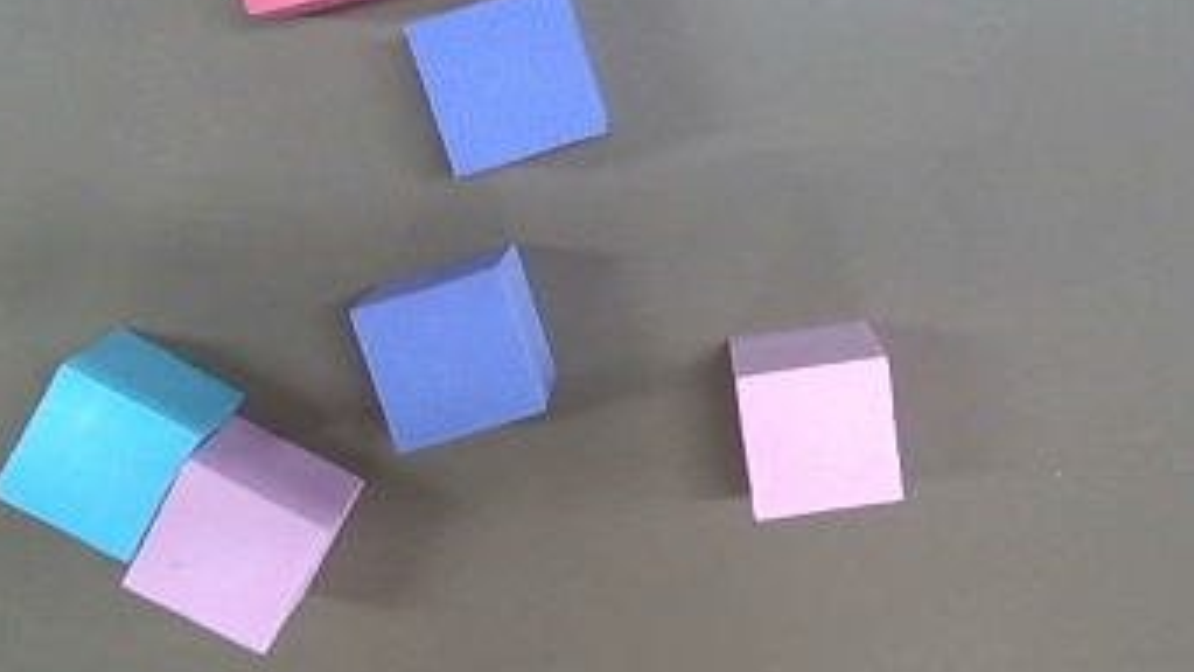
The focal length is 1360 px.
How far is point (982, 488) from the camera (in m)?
0.606
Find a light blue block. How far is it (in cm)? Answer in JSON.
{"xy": [127, 407], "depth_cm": 52.3}
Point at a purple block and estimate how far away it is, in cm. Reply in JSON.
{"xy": [810, 383], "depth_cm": 53.3}
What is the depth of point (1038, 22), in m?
0.575
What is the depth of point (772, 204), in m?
0.582
